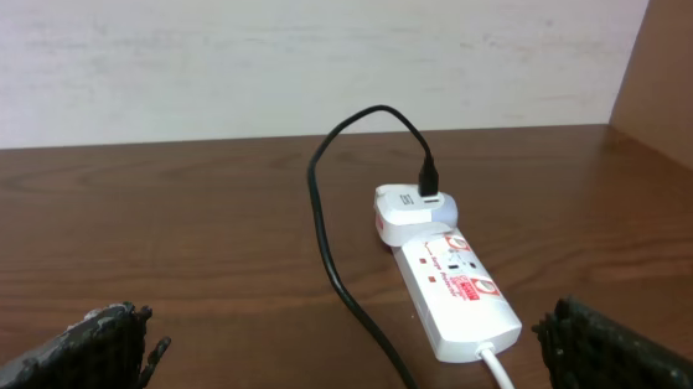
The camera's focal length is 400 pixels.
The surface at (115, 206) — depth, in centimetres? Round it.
Somewhere near 44 cm.
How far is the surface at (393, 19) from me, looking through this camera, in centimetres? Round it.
Estimated at 55 cm.
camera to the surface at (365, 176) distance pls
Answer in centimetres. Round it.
50 cm from the camera.
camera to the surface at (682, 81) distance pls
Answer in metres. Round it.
About 0.55 m.
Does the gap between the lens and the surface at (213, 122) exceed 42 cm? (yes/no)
Yes.
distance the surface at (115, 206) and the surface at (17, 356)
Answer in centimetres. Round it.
19 cm
